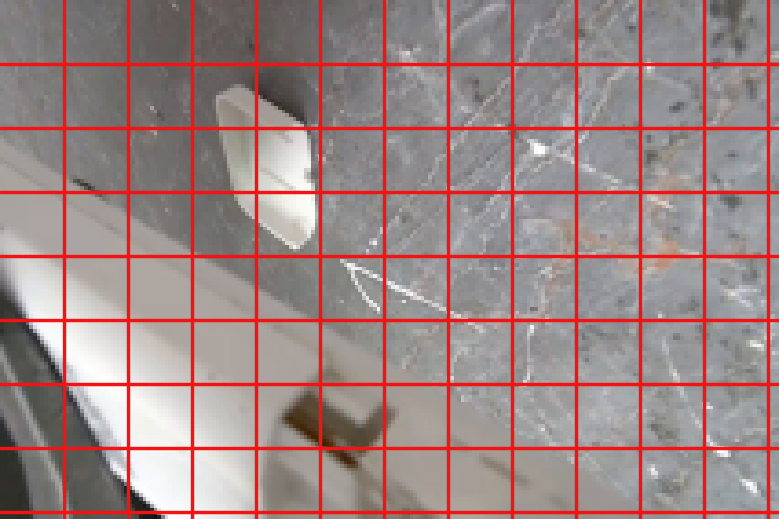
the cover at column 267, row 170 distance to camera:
0.268 m.
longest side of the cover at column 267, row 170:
0.061 m.
